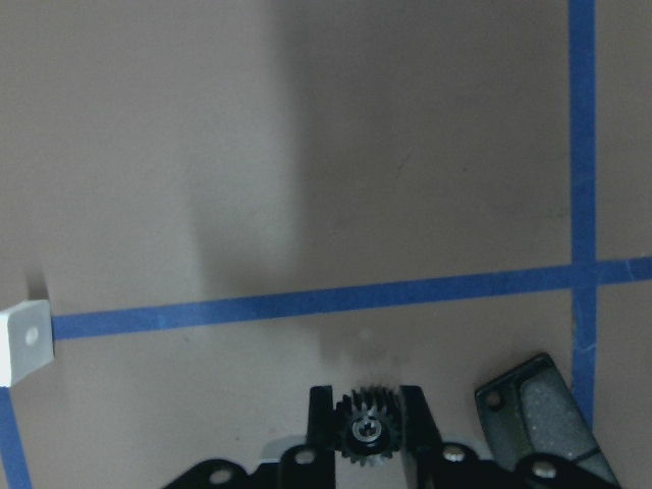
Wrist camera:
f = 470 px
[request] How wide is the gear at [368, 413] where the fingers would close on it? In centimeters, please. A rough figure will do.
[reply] Somewhere near 2 centimeters.
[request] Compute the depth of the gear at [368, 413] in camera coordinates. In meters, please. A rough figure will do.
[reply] Roughly 0.14 meters.
